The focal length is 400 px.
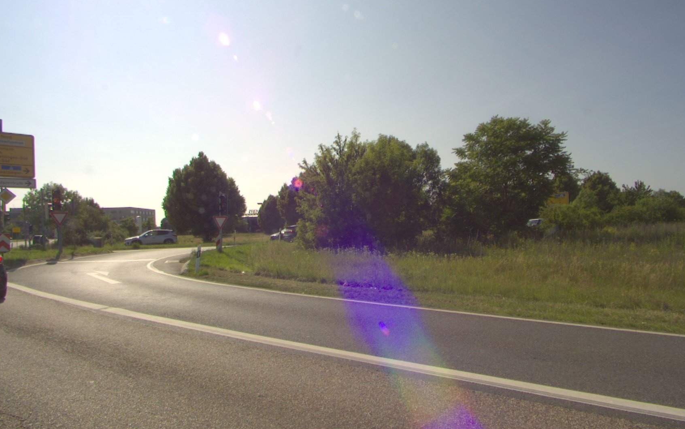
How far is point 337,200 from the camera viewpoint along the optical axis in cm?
2334

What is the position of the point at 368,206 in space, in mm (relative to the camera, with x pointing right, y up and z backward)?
(1531, 431, -23444)

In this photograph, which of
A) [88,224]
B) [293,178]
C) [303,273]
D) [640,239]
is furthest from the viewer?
[88,224]

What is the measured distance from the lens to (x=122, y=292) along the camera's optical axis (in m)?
9.82

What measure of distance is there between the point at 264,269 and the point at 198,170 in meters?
36.7

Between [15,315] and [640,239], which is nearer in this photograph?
[15,315]

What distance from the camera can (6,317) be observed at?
22.2 feet

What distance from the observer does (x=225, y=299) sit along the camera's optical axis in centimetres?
891

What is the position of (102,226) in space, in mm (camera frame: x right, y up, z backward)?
(-42226, -1936, -69049)

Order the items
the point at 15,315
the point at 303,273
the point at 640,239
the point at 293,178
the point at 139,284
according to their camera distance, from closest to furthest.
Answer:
1. the point at 15,315
2. the point at 139,284
3. the point at 303,273
4. the point at 640,239
5. the point at 293,178

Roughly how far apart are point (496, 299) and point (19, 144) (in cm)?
2441

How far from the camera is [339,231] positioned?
22.5 meters

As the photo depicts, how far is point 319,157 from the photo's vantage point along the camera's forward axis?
23.0m

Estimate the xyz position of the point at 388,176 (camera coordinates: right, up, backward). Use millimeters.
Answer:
(2713, 2178, -23685)

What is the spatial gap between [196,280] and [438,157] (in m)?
23.2

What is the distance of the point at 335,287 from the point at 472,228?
18.8 metres

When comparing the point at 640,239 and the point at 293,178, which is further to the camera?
the point at 293,178

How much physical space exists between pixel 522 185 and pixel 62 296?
30320 millimetres

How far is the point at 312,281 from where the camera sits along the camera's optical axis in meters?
12.3

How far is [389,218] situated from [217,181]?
1084 inches

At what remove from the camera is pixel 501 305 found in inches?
328

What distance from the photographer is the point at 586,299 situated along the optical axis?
29.3 ft
